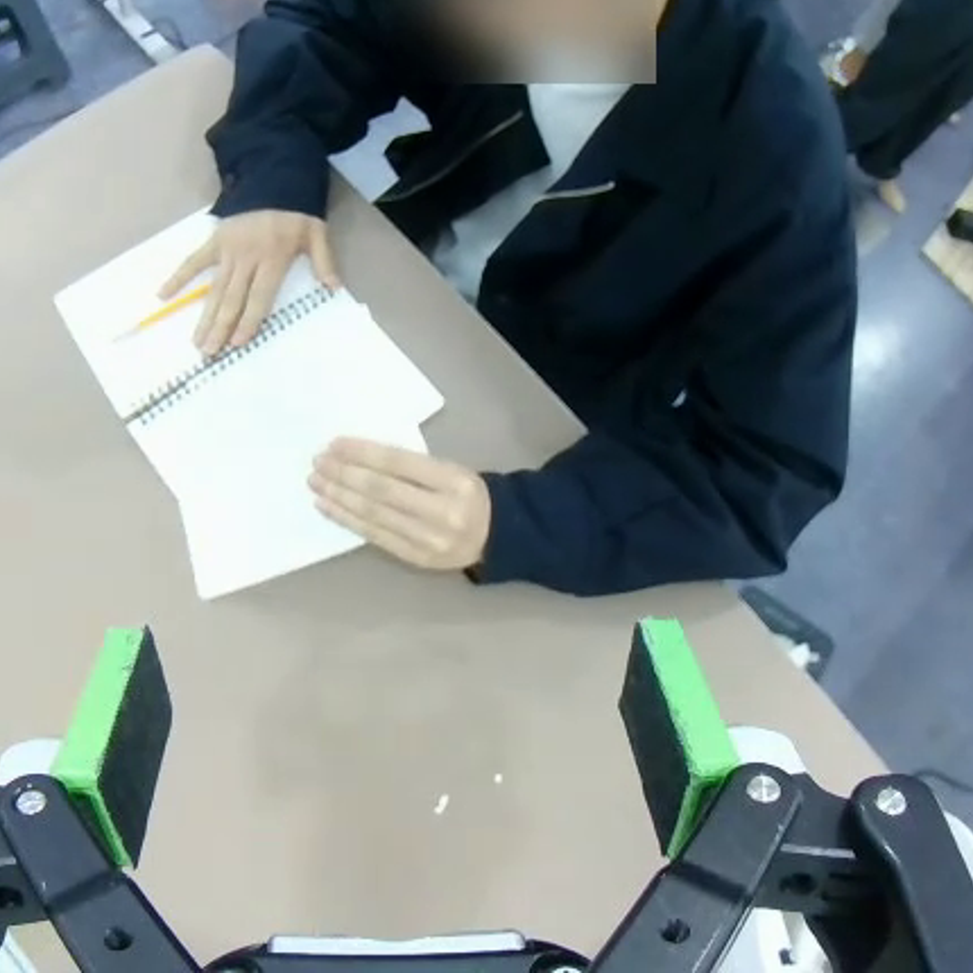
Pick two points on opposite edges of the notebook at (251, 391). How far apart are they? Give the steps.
Physical size ≈ 21.0 cm
Endpoints: (142, 446), (379, 328)
Size in the image = √((379 − 142)² + (446 − 328)²) = 265 px
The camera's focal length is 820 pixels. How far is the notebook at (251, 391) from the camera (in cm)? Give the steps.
Distance = focal length × physical size / size in the image = 820 × 21.0 / 265 = 65.0 cm
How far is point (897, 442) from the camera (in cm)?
170.8
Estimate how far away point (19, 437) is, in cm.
59.4
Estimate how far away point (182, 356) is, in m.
0.632
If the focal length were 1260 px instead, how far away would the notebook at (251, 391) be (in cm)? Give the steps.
Distance = focal length × physical size / size in the image = 1260 × 21.0 / 265 = 99.8 cm
